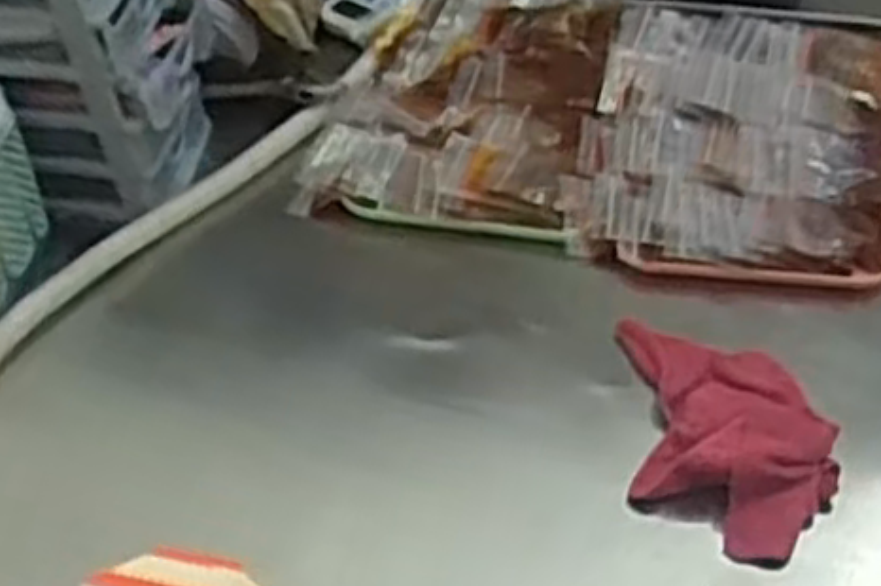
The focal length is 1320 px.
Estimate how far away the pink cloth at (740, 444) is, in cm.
93.8
